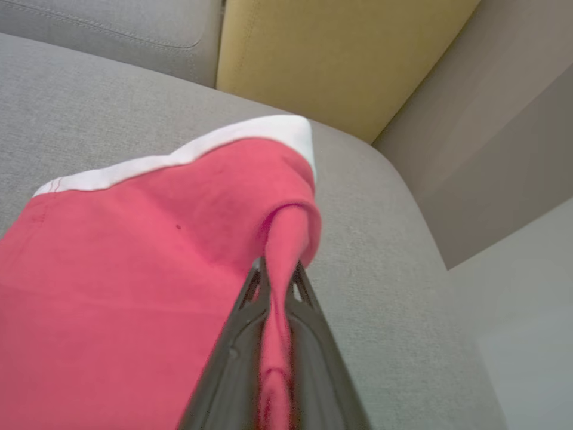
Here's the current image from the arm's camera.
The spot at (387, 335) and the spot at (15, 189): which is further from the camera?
the spot at (387, 335)
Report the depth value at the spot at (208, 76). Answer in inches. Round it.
around 19 in
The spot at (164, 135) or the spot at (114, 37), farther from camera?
the spot at (114, 37)
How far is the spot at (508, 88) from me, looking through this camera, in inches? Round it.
around 14 in
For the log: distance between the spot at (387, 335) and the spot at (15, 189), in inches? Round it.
around 12 in
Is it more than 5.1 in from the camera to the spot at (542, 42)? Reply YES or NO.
YES
